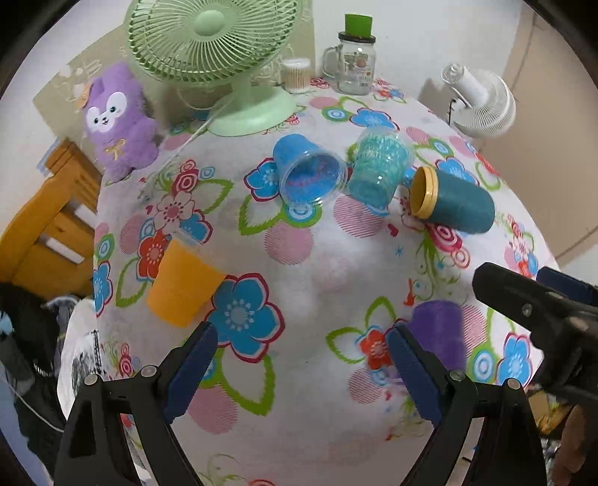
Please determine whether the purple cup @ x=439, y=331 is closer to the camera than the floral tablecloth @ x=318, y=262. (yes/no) Yes.
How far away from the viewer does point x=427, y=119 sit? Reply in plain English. Point x=427, y=119 sits about 13.7in away.
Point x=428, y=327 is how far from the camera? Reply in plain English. I'd estimate 6.3in.
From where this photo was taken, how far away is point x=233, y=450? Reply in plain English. About 6.6in.
